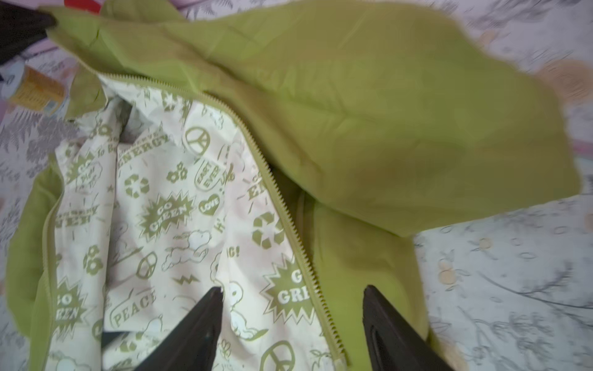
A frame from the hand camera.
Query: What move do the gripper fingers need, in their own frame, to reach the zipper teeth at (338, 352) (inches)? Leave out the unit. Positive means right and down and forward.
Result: [1.5, 3.9, 1.1]
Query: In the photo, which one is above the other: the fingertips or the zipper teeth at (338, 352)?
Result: the fingertips
